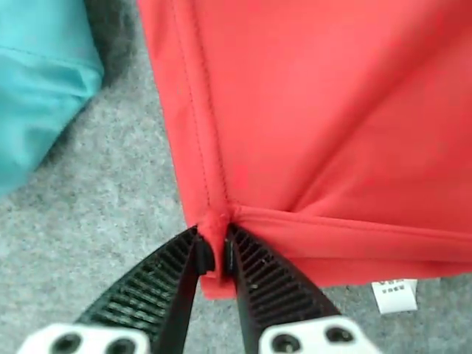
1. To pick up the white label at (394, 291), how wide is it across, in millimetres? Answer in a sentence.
Edge to edge, the white label at (394, 291) spans 15 mm.
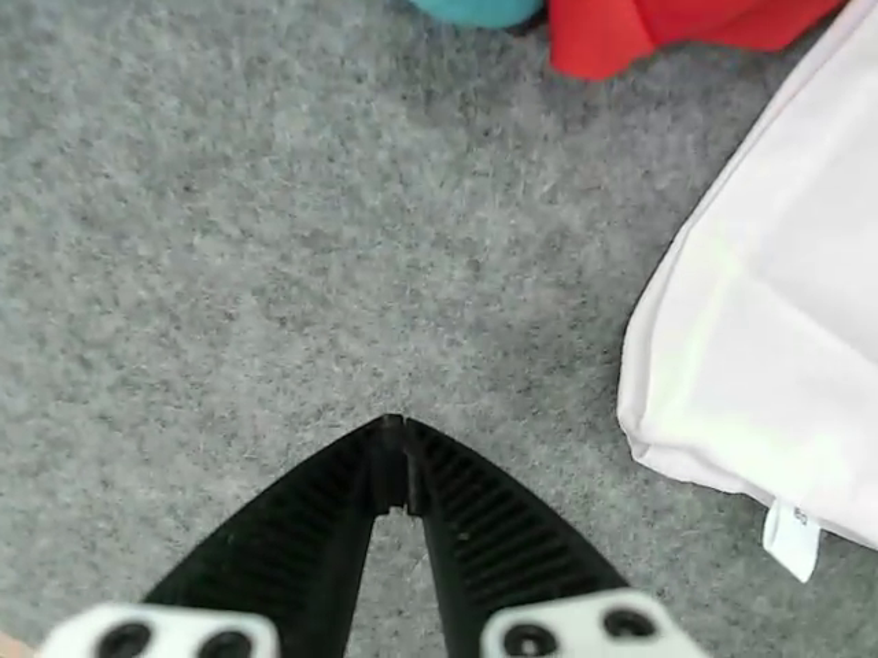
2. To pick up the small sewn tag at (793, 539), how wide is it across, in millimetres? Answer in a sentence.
Edge to edge, the small sewn tag at (793, 539) spans 17 mm.
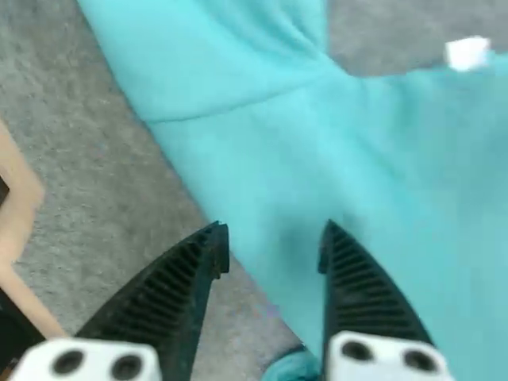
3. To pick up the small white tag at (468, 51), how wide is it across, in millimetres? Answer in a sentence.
Edge to edge, the small white tag at (468, 51) spans 18 mm.
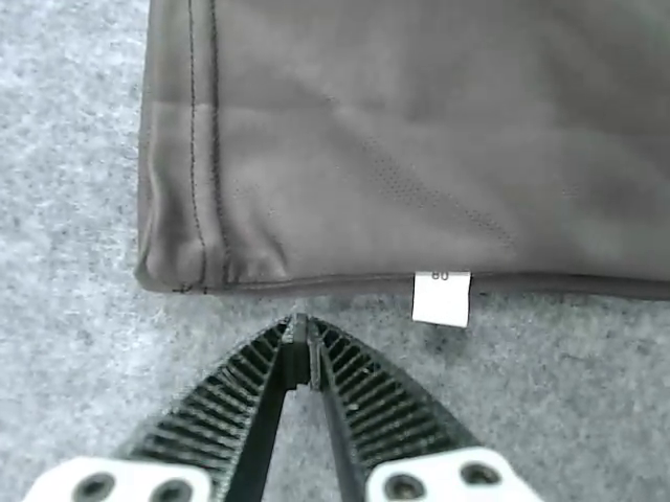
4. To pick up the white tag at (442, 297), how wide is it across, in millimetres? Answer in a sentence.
Edge to edge, the white tag at (442, 297) spans 14 mm.
